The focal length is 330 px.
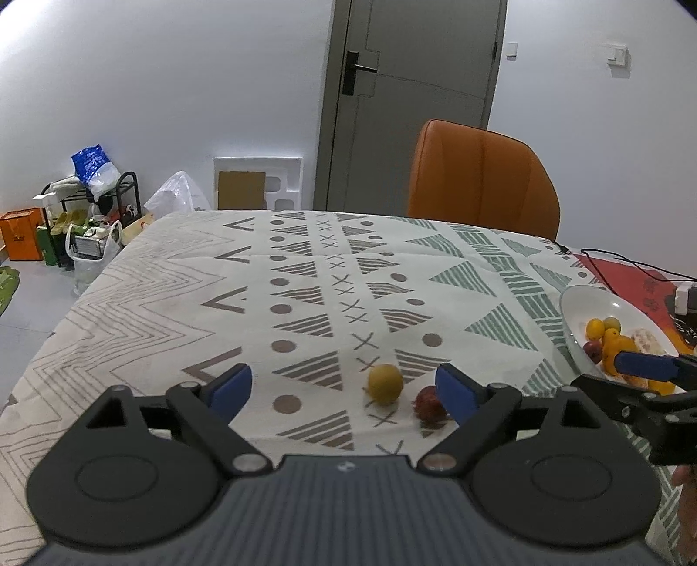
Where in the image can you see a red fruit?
(429, 403)

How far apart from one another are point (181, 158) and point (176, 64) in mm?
513

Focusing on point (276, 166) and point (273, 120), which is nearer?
point (273, 120)

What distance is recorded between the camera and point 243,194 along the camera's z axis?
5.009 ft

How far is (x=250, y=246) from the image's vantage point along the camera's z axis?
36.4cm

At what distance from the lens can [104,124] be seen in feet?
3.95

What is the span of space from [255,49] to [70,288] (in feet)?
5.07

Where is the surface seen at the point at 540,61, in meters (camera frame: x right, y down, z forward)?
(0.866, -1.020, 0.965)

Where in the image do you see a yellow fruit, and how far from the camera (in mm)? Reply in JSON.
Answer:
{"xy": [384, 384], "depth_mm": 206}

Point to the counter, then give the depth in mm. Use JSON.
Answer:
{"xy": [174, 305], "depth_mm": 265}

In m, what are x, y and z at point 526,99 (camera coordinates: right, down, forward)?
(0.836, -0.880, 1.126)

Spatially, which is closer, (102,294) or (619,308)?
(102,294)

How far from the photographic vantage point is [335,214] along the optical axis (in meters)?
0.47

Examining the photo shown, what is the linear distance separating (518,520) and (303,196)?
169.0 centimetres

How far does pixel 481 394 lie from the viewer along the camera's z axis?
10.2cm

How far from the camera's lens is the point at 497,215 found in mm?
771

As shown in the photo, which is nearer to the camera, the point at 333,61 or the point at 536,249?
the point at 536,249

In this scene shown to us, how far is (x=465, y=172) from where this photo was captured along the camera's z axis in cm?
69.9

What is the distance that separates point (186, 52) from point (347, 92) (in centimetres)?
83.8

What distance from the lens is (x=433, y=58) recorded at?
4.142 ft
